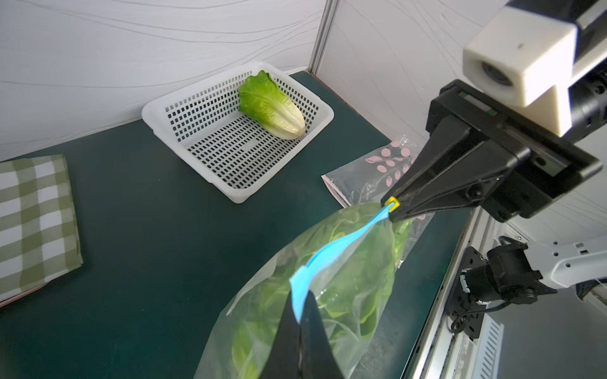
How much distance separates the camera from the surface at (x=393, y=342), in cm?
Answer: 38.4 centimeters.
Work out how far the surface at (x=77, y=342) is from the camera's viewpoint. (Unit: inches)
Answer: 11.1 inches.
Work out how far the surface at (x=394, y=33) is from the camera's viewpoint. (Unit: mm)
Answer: 634 millimeters.
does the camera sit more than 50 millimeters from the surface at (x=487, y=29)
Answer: Yes.
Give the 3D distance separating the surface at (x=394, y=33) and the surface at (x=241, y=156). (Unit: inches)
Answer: 22.3 inches.
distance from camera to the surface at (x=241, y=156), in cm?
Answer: 51.0 centimeters.
